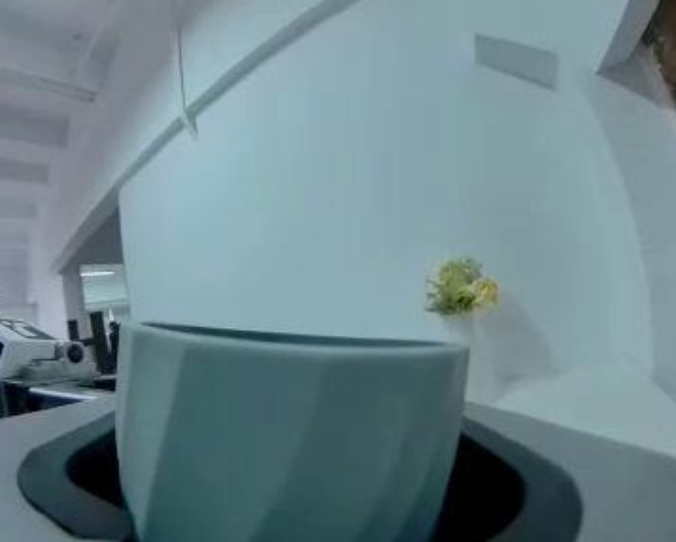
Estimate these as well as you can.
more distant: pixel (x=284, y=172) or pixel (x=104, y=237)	pixel (x=104, y=237)
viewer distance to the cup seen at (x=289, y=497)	2.3 in
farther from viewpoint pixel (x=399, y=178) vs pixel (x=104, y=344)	pixel (x=104, y=344)
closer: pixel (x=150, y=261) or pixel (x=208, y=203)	pixel (x=208, y=203)
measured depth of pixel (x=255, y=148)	41.8 in
